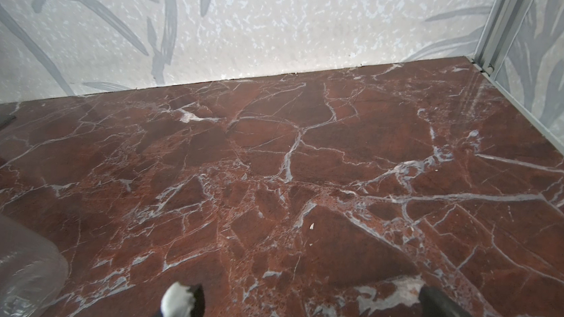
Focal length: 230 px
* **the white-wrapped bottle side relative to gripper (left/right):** Left.
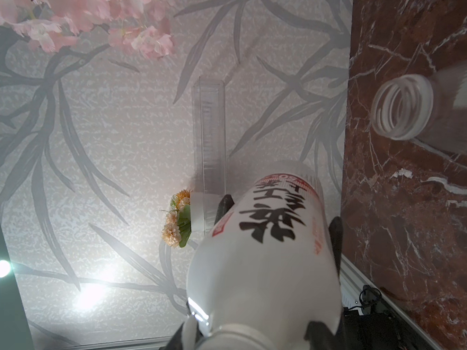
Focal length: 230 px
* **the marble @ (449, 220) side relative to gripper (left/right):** Right.
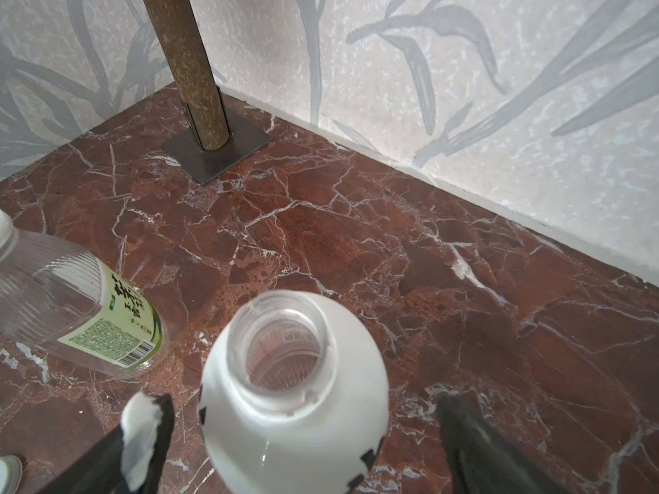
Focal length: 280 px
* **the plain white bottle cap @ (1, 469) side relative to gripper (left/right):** Left.
